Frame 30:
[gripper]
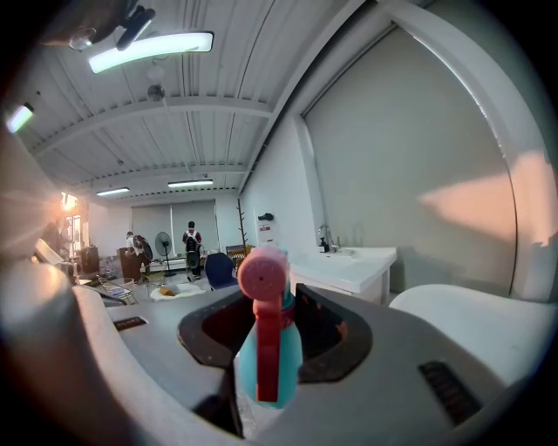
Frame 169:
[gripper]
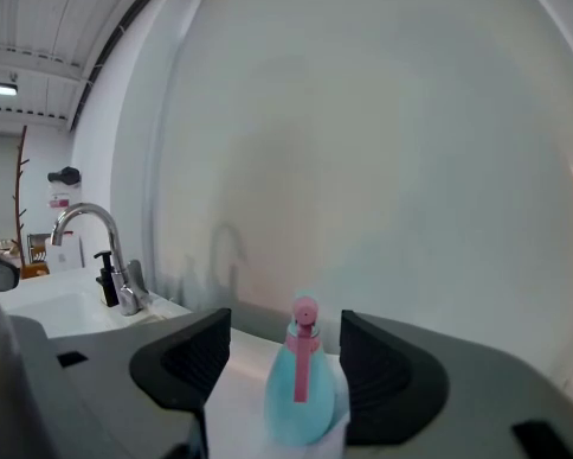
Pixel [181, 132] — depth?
51 cm
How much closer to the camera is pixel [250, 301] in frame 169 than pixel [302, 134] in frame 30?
110 cm
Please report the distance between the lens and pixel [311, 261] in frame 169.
36 cm
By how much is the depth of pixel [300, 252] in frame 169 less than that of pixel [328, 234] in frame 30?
79 cm
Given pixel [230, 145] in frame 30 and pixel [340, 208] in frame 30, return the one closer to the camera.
pixel [340, 208] in frame 30
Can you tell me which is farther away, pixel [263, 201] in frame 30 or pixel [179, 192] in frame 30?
pixel [179, 192] in frame 30
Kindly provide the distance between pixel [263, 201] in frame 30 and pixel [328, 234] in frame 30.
193 cm
